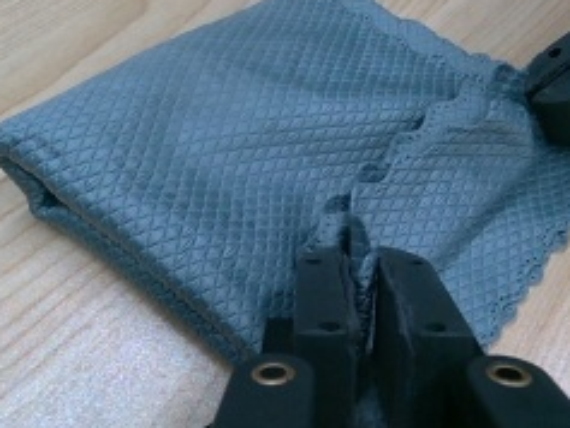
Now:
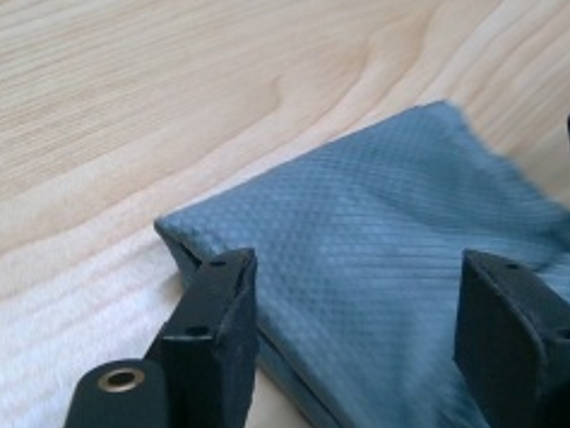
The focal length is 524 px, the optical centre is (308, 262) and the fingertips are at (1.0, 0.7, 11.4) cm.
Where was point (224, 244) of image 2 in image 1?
[51, 147]
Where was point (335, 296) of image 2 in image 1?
[202, 188]
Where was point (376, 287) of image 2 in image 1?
[256, 171]
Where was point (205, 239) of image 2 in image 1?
[28, 146]
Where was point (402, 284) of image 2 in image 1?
[290, 164]
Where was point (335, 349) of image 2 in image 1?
[201, 246]
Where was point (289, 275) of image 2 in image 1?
[138, 169]
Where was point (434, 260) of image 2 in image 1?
[328, 131]
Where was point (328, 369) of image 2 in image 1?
[192, 268]
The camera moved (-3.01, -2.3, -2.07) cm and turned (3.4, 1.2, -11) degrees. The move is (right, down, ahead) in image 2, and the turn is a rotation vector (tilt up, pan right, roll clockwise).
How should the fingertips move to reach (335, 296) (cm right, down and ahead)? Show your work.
In image 1: (202, 188)
Lens distortion: small
With the camera's turn undone = (202, 188) rotated by (-3.4, -1.2, 11) degrees = (205, 199)
Disparity in x = 205 - 335 = -130 px
Pixels from centre = 205 - 308 = -103 px
Depth = (focal length * move right - pixels from centre * move ahead) / disparity = (524 * (-3.01) - (-103) * (-2.07)) / (-130) = (-1577.24 - 213.21) / (-130) = -1790.45 / (-130) = 13.8 cm
Right of the camera = (x - centre x) * depth / focal length = (335 - 308) * 13.8 / 524 = 0.7 cm
Down from the camera = (y - centre y) * depth / focal length = (296 - 262) * 13.8 / 524 = 0.9 cm
From the fingertips = (right, down, depth) - fingertips = (0.7, 0.9, 13.8) - (1.0, 0.7, 11.4) = (-0.3, 0.2, 2.4) cm
Between the fingers? no
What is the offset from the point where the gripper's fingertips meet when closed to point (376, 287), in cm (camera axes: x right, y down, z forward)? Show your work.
In image 1: (256, 171)
Lens distortion: small
With the camera's turn undone = (256, 171) rotated by (-3.4, -1.2, 11) degrees = (261, 193)
Disparity in x = 261 - 376 = -115 px
Pixels from centre = 261 - 308 = -47 px
Depth = (focal length * move right - pixels from centre * move ahead) / disparity = (524 * (-3.01) - (-47) * (-2.07)) / (-115) = (-1577.24 - 97.29) / (-115) = -1674.53 / (-115) = 14.6 cm
Right of the camera = (x - centre x) * depth / focal length = (376 - 308) * 14.6 / 524 = 1.9 cm
Down from the camera = (y - centre y) * depth / focal length = (287 - 262) * 14.6 / 524 = 0.7 cm
From the fingertips = (right, down, depth) - fingertips = (1.9, 0.7, 14.6) - (1.0, 0.7, 11.4) = (0.9, 0.0, 3.2) cm
Between the fingers? no
